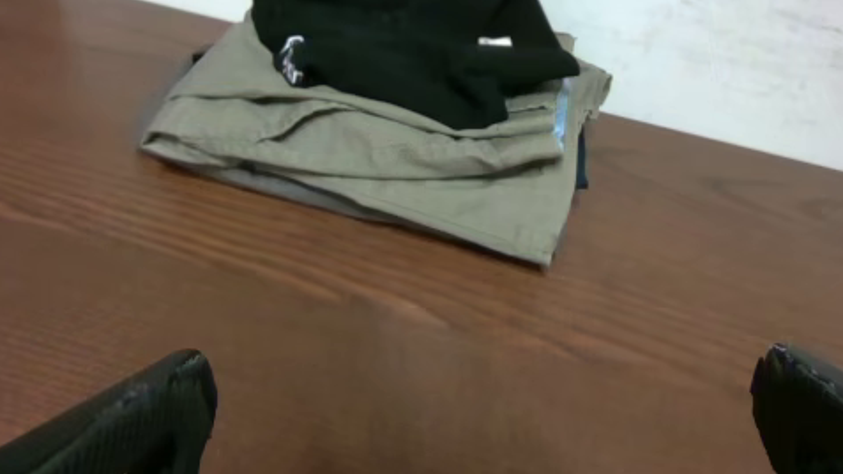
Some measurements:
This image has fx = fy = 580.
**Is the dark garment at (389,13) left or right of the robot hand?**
left

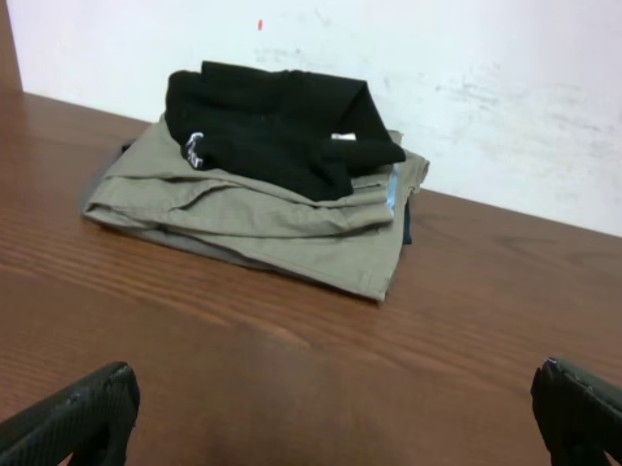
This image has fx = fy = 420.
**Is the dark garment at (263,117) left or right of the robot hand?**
left

